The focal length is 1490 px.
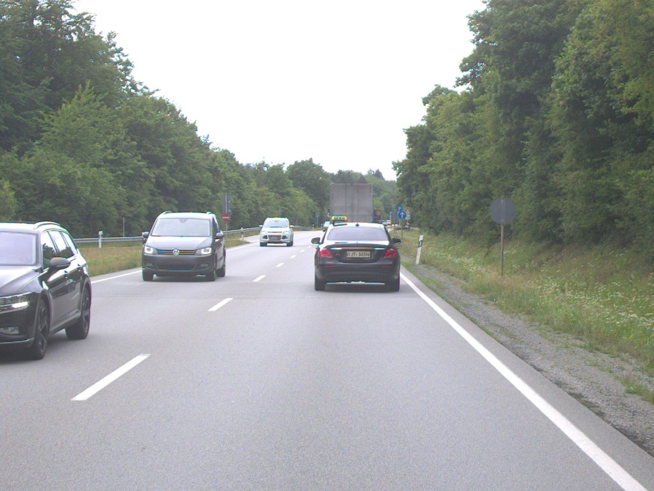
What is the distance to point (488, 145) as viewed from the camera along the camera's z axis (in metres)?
67.8

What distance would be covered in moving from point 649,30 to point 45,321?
28.9 feet

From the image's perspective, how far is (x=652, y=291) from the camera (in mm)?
28670

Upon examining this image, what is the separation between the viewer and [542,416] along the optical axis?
1152 cm

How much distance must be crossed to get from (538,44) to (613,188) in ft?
29.2

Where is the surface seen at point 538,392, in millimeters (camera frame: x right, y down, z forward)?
(1860, 1284, 13046)

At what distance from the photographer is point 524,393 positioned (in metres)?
13.1

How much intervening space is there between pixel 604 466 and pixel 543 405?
308cm

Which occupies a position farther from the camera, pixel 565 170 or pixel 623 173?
pixel 565 170

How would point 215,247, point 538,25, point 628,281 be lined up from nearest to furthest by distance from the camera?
point 628,281, point 215,247, point 538,25

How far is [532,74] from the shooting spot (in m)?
46.5

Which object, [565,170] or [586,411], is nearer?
[586,411]

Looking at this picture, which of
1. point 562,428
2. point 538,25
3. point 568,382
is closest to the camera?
point 562,428

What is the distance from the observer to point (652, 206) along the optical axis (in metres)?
30.6

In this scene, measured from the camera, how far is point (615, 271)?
114ft

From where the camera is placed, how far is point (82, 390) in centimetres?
1316

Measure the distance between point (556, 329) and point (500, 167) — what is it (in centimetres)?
4534

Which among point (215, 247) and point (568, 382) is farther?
point (215, 247)

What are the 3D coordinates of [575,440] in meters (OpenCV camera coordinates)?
(1.71, 1.34, 10.27)

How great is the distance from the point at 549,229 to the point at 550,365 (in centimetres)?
3525

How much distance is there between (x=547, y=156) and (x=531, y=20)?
7482 millimetres

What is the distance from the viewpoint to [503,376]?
14372 millimetres

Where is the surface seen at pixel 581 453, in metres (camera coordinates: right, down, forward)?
(1.68, 1.36, 9.81)
